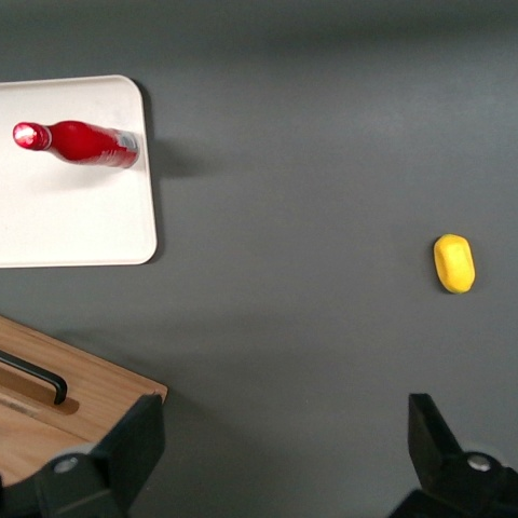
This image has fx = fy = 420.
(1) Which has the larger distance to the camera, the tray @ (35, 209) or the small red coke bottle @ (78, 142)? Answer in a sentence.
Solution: Depth comparison of the tray @ (35, 209) and the small red coke bottle @ (78, 142): the farther is the tray.
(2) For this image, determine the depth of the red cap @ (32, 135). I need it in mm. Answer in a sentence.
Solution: Looking through the camera, the red cap @ (32, 135) is about 418 millimetres away.
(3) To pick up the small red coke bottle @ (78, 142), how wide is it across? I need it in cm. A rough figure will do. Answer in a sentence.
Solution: From the image, the width of the small red coke bottle @ (78, 142) is estimated at 5 centimetres.
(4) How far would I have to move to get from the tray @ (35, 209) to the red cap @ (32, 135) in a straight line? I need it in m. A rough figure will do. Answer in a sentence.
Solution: The estimated distance from the red cap @ (32, 135) to the tray @ (35, 209) is 0.25 metres.
